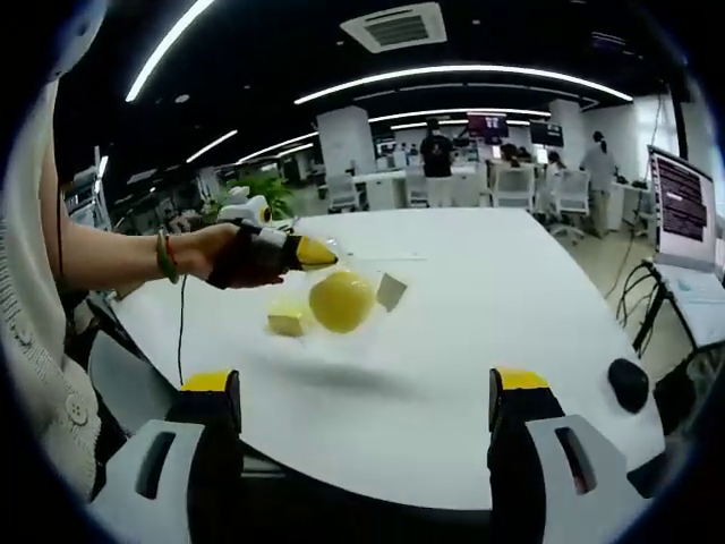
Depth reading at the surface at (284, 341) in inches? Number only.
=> 16.8
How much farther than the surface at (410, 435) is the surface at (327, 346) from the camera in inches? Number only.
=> 6.8
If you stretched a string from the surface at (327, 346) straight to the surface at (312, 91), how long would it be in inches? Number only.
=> 181.1
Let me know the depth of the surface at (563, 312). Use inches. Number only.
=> 13.3
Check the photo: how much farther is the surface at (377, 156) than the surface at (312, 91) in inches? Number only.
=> 68.6
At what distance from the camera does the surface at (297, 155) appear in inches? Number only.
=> 197.6
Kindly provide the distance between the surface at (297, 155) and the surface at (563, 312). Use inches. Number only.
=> 226.6
